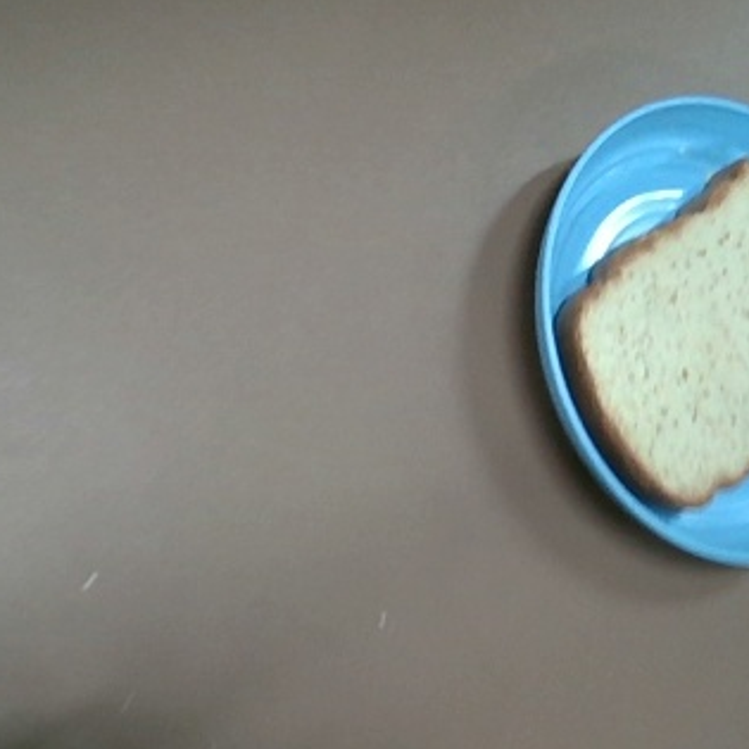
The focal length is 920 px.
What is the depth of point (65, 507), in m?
0.31
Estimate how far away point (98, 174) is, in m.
0.33
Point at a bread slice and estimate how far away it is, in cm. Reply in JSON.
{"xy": [709, 343], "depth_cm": 37.0}
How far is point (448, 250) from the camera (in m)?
0.38
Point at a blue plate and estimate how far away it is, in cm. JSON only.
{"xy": [657, 158], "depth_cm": 40.6}
